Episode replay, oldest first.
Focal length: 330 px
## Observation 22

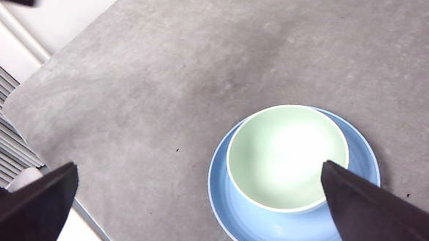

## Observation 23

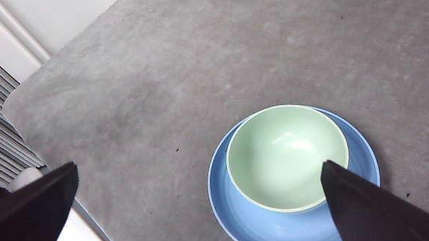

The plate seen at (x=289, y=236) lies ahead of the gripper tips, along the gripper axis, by 18.6 cm.
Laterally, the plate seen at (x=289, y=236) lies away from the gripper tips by 10.1 cm to the right.
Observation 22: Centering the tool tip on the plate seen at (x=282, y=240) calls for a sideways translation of 9.2 cm to the right.
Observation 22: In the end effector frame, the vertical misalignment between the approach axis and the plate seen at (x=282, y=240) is 21.8 cm down.
